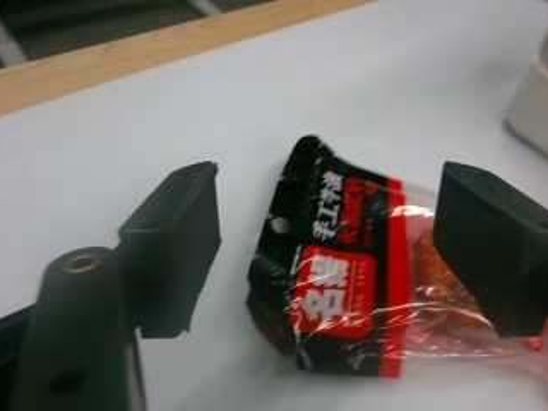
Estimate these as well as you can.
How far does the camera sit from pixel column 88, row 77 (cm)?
around 26.9 cm

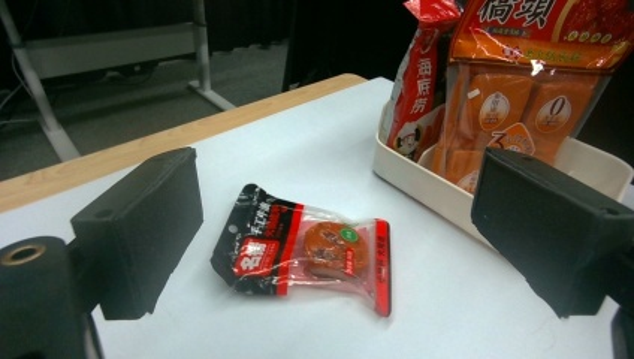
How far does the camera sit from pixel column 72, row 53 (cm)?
around 135.9 cm

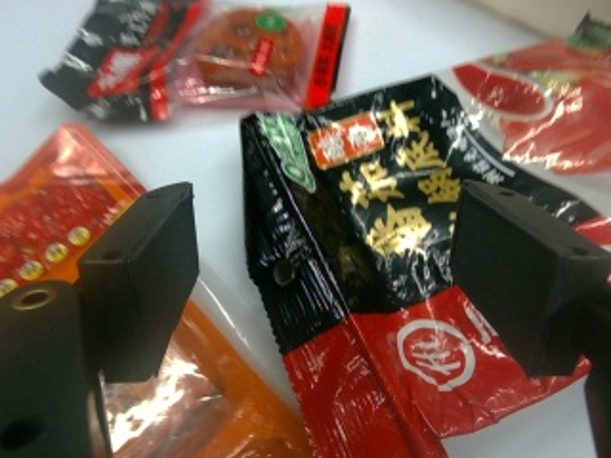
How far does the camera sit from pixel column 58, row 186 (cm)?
around 19.4 cm

